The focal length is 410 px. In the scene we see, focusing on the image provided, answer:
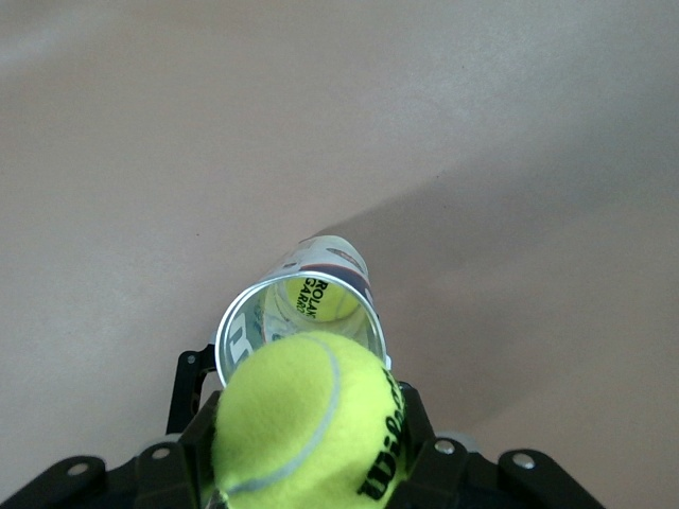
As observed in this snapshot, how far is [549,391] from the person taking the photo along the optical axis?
0.401m

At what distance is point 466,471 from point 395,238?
0.937 ft

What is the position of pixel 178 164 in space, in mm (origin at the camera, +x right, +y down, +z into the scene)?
(-149, -83, 373)

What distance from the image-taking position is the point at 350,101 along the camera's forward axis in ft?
1.195

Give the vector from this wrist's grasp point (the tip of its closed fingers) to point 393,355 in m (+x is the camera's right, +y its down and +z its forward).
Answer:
(0.060, 0.037, 0.234)

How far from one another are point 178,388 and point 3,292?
0.259 meters

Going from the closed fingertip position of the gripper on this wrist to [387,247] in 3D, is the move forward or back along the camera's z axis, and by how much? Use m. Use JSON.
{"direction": "forward", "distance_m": 0.219}

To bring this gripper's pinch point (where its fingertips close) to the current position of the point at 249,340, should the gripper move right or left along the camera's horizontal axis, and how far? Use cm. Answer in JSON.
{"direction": "left", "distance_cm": 3.8}

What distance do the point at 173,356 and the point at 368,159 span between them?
0.266m

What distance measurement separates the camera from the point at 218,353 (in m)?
0.192

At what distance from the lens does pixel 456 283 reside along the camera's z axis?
0.387 m

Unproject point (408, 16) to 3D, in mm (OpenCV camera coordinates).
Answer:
(58, -208, 354)

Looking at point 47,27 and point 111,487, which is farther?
point 47,27

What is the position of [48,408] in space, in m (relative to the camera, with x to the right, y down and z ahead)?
(-0.295, 0.154, 0.409)

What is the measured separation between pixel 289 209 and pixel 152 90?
161 mm

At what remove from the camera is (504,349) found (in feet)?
1.296

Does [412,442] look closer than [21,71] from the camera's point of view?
Yes

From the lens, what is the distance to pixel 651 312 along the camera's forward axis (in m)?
0.388

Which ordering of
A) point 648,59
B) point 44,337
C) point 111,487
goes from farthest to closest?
1. point 44,337
2. point 648,59
3. point 111,487

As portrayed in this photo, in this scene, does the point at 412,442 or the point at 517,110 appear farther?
the point at 517,110

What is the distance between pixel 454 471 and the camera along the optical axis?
10.1cm

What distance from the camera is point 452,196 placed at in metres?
0.375

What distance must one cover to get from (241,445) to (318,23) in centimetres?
35.0

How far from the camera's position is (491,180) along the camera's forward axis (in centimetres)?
37.3

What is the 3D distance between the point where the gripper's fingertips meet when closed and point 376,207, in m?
0.242

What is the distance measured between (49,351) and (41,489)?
375 mm

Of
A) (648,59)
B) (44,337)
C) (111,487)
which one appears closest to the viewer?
(111,487)
